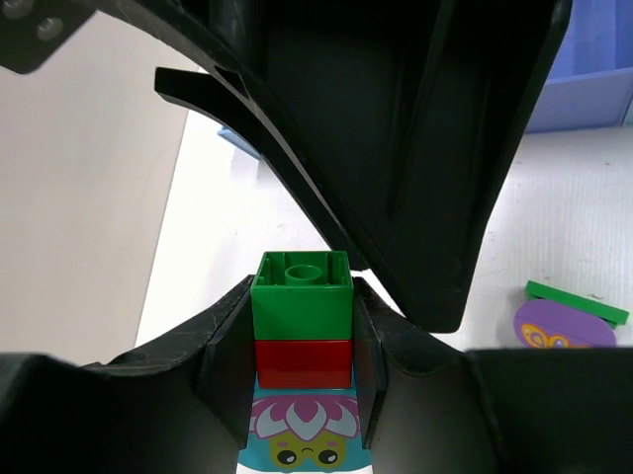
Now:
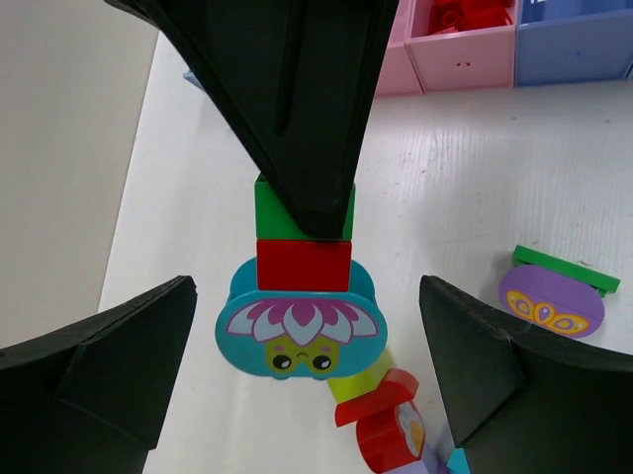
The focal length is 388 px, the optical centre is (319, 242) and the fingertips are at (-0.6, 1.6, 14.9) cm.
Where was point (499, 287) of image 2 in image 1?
[514, 321]
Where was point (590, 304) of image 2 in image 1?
[602, 335]
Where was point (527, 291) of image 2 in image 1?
[541, 324]
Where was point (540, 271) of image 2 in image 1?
[552, 305]
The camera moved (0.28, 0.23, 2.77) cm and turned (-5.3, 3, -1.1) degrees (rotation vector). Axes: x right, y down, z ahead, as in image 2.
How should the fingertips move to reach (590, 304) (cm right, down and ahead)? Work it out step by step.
Match in image 1: (602, 335)
Lens distortion: small
Without the rotation = (602, 335) rotated by (5.3, -3, 1.1) degrees = (566, 300)
Shift in x = 566 − 590 = -24 px
Pixels from centre = 566 − 319 = 247 px
Depth = (focal length × move right − pixels from centre × move ahead) ÷ shift = (388 × 0.28 − 247 × 2.77) ÷ (-24) = (108.64 − 684.19) ÷ (-24) = -575.55 ÷ (-24) = 24.0 cm
Right of the camera ≈ 17.0 cm
Down from the camera ≈ 3.9 cm
From the fingertips = (right, down, depth) − fingertips = (17.0, 3.9, 24.0) − (-0.6, 1.6, 14.9) = (17.6, 2.3, 9.1) cm
Is that point where the fingertips would close? no
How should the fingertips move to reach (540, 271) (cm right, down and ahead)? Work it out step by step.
Match in image 1: (552, 305)
Lens distortion: small
Without the rotation = (552, 305) rotated by (5.3, -3, 1.1) degrees = (522, 271)
Shift in x = 522 − 540 = -18 px
Pixels from centre = 522 − 319 = 203 px
Depth = (focal length × move right − pixels from centre × move ahead) ÷ shift = (388 × 0.28 − 203 × 2.77) ÷ (-18) = (108.64 − 562.31) ÷ (-18) = -453.67 ÷ (-18) = 25.2 cm
Right of the camera = (x − centre x) × depth ÷ focal length = (540 − 319) × 25.2 ÷ 388 = 14.4 cm
Down from the camera = (y − centre y) × depth ÷ focal length = (271 − 242) × 25.2 ÷ 388 = 1.9 cm
From the fingertips = (right, down, depth) − fingertips = (14.4, 1.9, 25.2) − (-0.6, 1.6, 14.9) = (15.0, 0.3, 10.3) cm
Is that point where the fingertips would close? no
